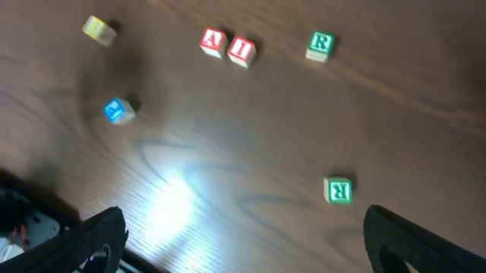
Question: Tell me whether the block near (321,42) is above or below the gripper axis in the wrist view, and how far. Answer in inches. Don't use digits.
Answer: two inches up

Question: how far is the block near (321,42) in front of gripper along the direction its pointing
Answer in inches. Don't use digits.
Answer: eleven inches

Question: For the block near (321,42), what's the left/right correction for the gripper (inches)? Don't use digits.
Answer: four inches right

